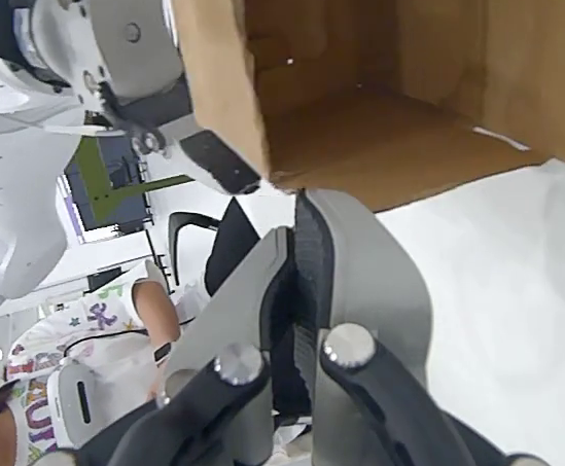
Which would the camera see as farther away: the spot at (135, 64) or the carton located at (493, 9)? Reply in plain English. The spot at (135, 64) is the farther one.
Which of these two is further from the camera: the spot at (551, 281), the spot at (168, 92)? Reply in plain English. I'd go with the spot at (168, 92).
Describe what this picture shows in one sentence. A grey and black gripper is next to an open cardboard box on a white surface, with another robot arm at the upper left and a person in a colourful patterned white top off to the left.
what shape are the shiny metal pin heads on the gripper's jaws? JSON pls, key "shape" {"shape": "round"}
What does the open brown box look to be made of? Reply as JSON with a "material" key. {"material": "cardboard"}
